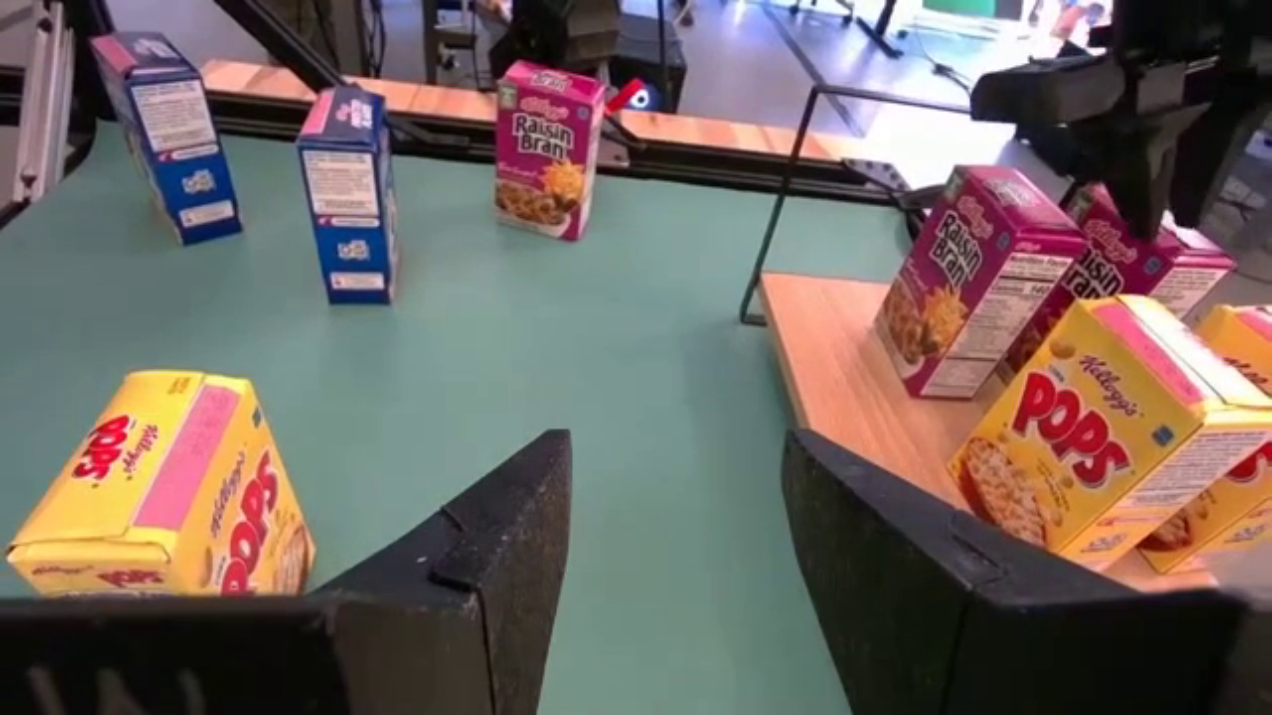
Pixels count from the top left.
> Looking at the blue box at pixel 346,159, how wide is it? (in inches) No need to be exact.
2 in wide.
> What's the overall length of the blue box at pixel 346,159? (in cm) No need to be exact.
Estimated 14 cm.
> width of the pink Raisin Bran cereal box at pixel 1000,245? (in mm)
78 mm or so.
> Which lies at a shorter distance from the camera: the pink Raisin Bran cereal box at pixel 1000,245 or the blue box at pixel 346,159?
It's the pink Raisin Bran cereal box.
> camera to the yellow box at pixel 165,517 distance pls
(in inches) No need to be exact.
Roughly 7 in from the viewpoint.
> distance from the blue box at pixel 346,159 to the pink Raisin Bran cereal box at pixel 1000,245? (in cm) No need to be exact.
Close to 36 cm.
